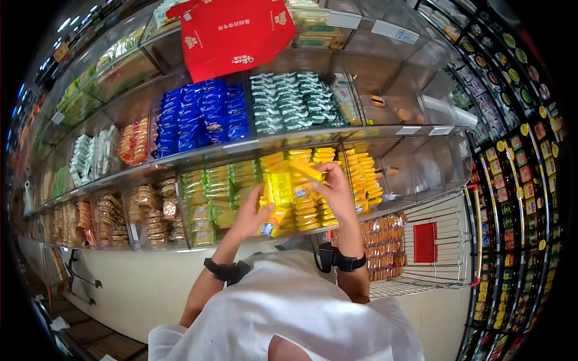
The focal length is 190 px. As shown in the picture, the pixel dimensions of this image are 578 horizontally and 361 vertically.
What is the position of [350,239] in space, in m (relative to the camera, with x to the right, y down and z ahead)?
(0.124, 0.109, 0.344)

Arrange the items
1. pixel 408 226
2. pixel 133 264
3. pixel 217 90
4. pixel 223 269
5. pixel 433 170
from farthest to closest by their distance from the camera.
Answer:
pixel 133 264
pixel 408 226
pixel 433 170
pixel 217 90
pixel 223 269

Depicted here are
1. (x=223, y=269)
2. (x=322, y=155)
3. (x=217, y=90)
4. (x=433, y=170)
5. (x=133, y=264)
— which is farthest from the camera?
(x=133, y=264)

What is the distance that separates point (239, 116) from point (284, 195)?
29.7 centimetres

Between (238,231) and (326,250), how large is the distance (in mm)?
188

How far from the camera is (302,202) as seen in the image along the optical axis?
612 millimetres

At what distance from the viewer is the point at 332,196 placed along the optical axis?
1.128 feet

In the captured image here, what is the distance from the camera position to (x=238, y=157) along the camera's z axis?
24.24 inches

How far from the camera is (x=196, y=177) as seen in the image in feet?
1.967

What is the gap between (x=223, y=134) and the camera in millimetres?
501

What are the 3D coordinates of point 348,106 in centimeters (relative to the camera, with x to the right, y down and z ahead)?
(20.7, -26.6, 56.7)

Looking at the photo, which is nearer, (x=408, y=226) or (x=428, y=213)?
(x=428, y=213)

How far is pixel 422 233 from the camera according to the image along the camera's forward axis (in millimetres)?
788

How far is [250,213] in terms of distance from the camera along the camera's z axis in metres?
0.376

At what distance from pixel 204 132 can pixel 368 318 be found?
546 mm

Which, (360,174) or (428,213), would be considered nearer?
(360,174)

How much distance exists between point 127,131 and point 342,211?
81.4cm

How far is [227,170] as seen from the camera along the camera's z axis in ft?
2.004

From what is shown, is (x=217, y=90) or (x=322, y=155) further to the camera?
(x=322, y=155)

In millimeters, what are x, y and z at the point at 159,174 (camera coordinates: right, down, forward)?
(-490, -38, 582)

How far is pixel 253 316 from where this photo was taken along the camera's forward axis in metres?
0.195

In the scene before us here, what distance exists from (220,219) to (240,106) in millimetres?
380

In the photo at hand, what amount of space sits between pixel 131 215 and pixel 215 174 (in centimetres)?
52.6
